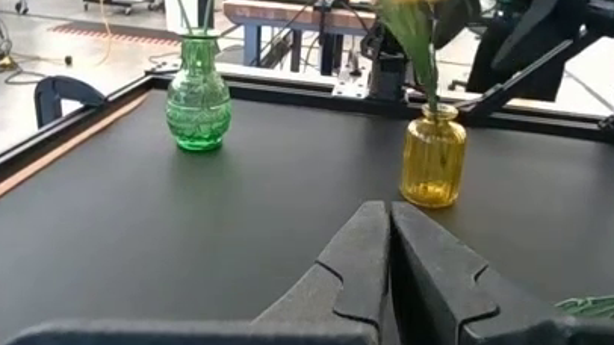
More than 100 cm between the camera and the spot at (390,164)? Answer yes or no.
no
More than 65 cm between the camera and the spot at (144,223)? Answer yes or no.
no
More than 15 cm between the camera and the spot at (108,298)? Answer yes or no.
yes
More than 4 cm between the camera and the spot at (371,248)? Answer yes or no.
yes
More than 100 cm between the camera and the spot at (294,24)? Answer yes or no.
yes
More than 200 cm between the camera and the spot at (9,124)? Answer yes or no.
yes
